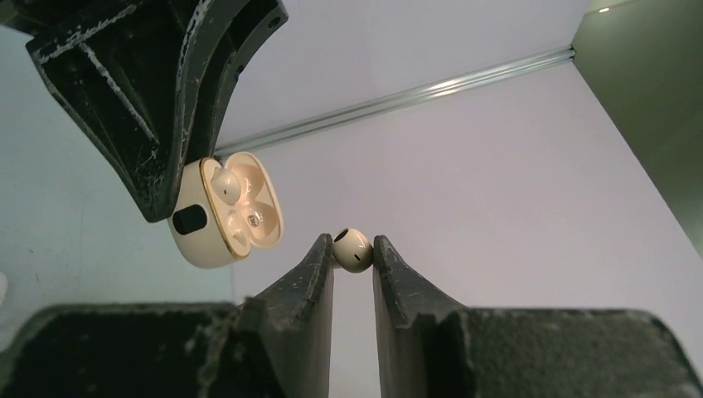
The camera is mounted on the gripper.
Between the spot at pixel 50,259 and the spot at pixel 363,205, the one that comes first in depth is the spot at pixel 50,259.
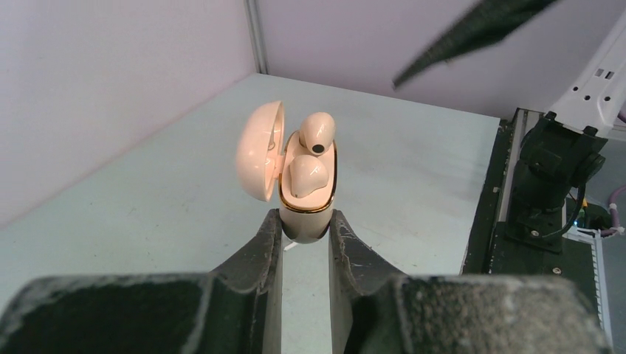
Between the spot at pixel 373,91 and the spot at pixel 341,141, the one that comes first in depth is the spot at pixel 341,141.
